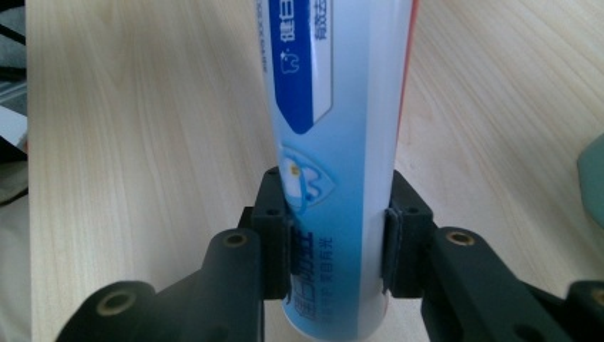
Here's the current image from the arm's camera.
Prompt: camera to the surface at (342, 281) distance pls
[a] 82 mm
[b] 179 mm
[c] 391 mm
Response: [a]

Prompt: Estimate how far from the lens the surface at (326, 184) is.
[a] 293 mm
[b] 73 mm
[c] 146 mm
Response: [b]

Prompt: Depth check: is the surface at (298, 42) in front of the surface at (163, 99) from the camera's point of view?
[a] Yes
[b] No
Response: [a]

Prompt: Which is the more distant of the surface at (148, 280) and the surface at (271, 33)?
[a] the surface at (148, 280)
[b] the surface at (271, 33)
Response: [a]

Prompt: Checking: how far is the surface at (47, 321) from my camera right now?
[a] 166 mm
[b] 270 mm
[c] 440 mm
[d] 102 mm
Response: [a]

